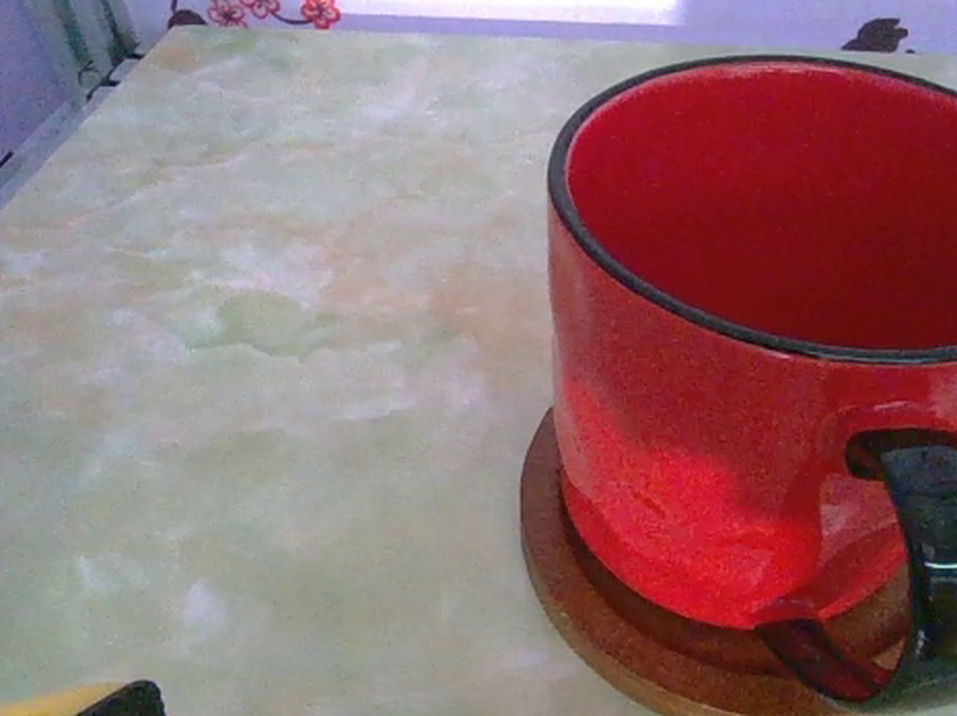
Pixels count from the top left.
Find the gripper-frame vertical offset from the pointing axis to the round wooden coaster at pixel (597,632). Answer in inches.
Down 1.9 inches.

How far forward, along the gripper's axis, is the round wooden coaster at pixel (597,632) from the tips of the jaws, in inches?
2.3 inches.

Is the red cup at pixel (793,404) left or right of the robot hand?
Right.

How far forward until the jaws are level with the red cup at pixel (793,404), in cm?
3.1 centimeters.

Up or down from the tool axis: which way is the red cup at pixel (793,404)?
Up.

